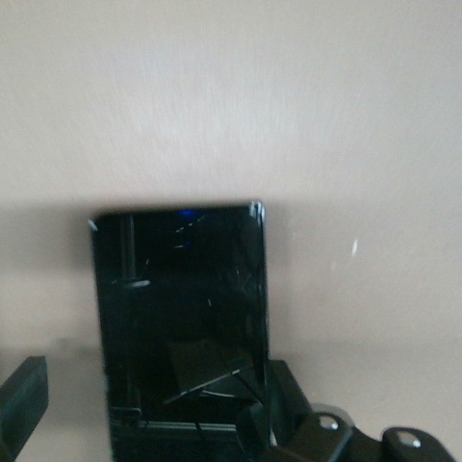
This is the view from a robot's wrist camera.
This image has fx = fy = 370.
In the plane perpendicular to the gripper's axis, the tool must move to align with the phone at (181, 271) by 9mm right and 44mm up.
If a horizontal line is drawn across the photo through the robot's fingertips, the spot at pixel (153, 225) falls above it.
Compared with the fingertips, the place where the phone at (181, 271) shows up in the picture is higher.
